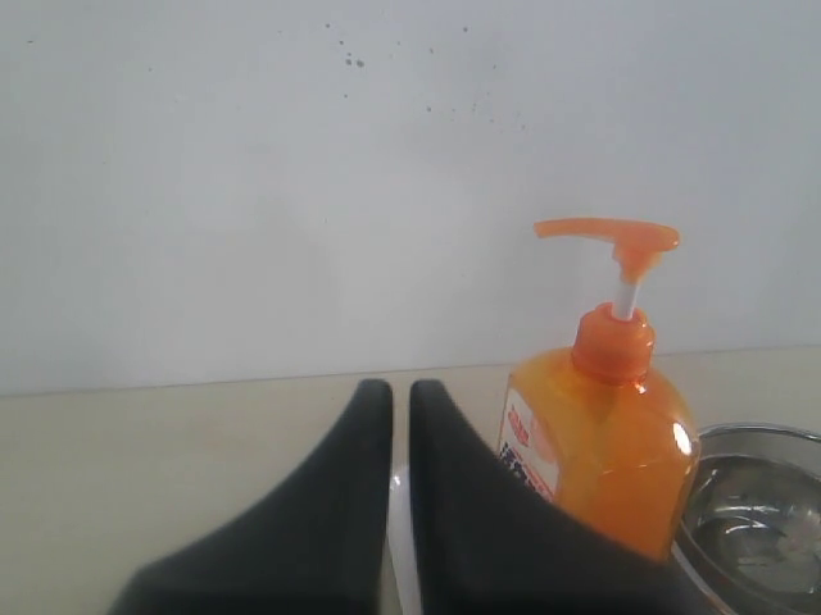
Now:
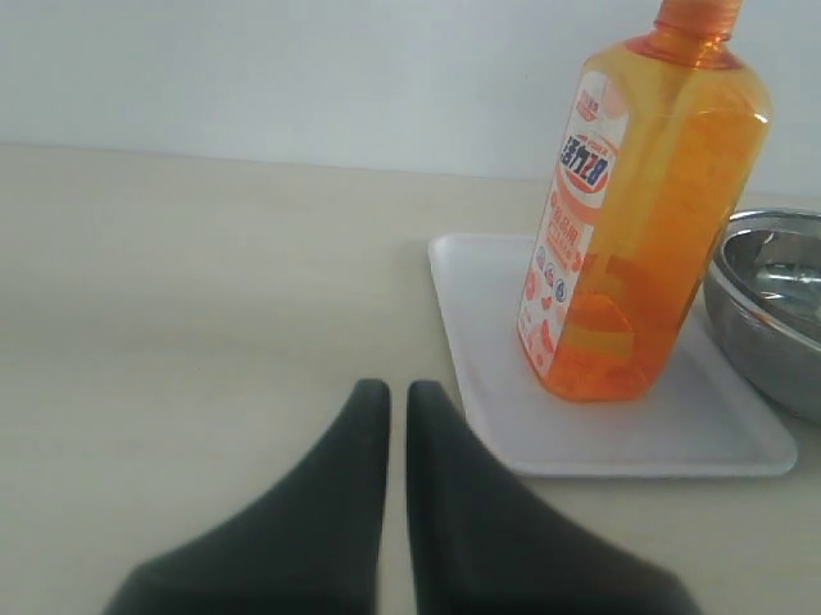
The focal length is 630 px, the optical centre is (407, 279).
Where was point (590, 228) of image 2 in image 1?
hidden
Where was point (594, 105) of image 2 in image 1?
[524, 432]
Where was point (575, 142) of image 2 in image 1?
[511, 453]
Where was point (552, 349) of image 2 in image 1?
out of view
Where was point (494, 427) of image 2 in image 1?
out of view
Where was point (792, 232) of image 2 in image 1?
[739, 455]
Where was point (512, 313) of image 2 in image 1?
hidden
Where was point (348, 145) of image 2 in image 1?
[292, 355]
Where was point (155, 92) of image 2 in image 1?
[87, 333]
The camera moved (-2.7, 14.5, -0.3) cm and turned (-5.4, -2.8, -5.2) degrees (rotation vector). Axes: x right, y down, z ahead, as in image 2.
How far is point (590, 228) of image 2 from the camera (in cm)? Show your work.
In image 1: hidden, so can't triangulate
Depth ~ 34.1 cm
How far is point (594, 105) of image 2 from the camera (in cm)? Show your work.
In image 1: (524, 432)
Lens distortion: small
With the camera's turn undone = (524, 432) rotated by (5.4, 2.8, 5.2) degrees = (542, 383)
Parallax in y = 383 - 105 = 278 px
Pixels from centre = 383 - 279 = 104 px
Depth = (focal length * move down - pixels from centre * move ahead) / parallax = (630 * 14.5 - 104 * (-0.3)) / 278 = (9135 - (-31.2)) / 278 = 9166.2 / 278 = 33.0 cm
